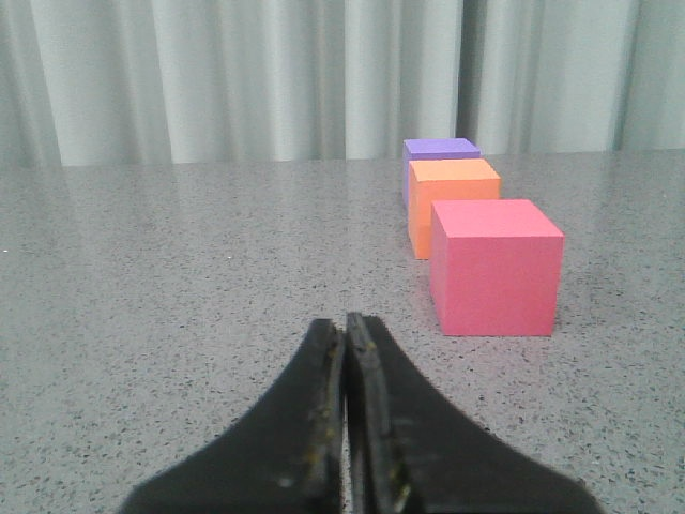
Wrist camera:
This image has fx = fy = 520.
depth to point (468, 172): 15.2 in.
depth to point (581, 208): 19.4 in.
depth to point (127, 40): 26.3 in.
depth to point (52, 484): 8.1 in.
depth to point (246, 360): 11.0 in.
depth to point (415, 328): 12.0 in.
